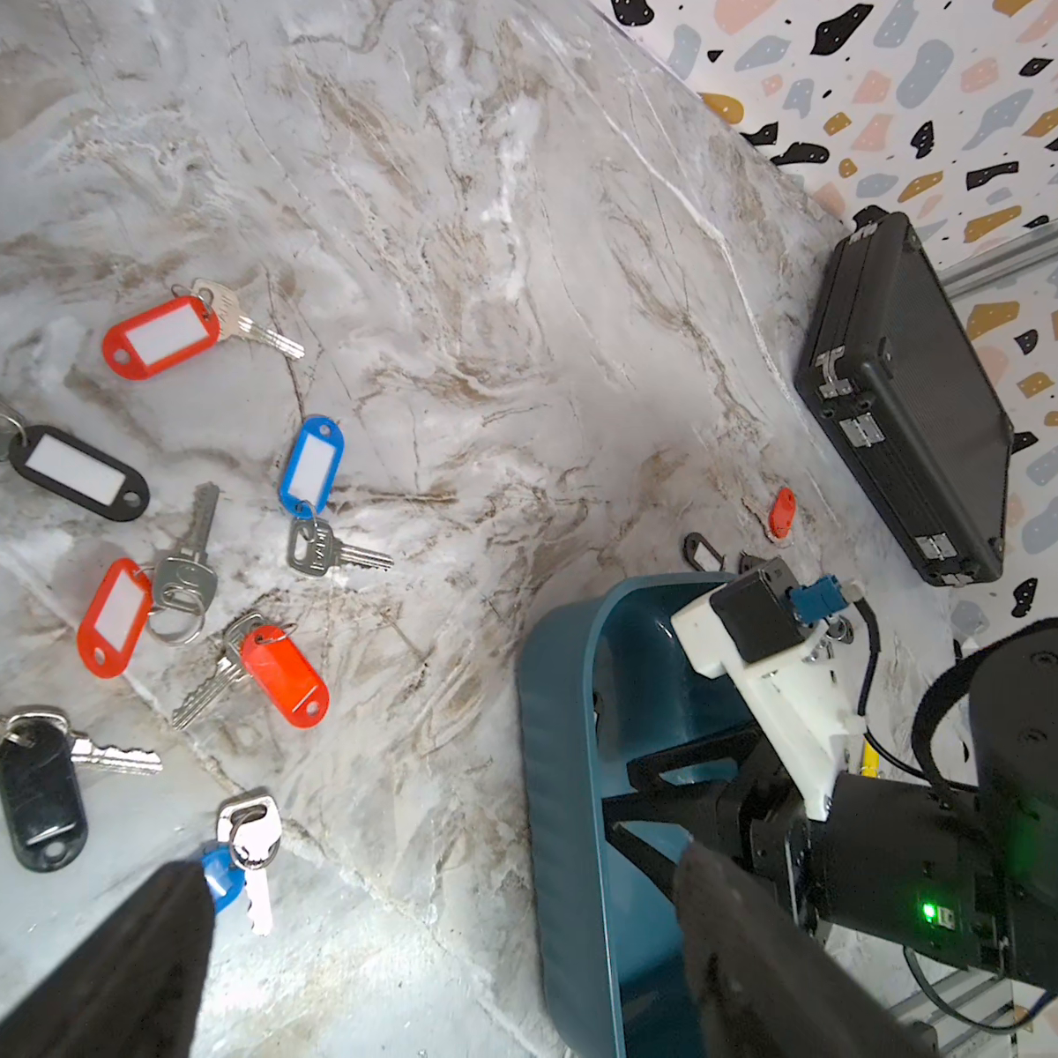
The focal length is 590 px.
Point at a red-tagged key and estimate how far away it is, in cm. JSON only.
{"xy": [271, 655], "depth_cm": 25.2}
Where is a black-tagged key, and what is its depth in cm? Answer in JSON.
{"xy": [35, 755], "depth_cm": 20.7}
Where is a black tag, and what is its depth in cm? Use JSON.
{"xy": [53, 457], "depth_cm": 22.0}
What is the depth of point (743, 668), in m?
0.240
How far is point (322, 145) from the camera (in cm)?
30.2
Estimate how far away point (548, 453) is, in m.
0.362
